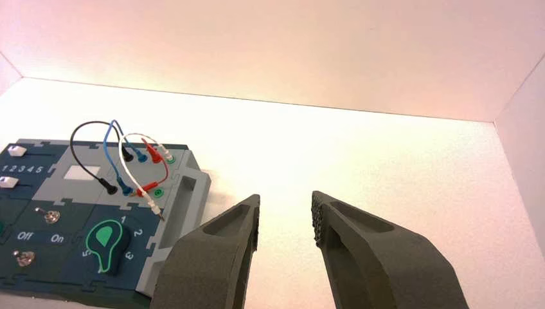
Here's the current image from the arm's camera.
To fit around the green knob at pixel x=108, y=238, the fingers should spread 46 millimetres.
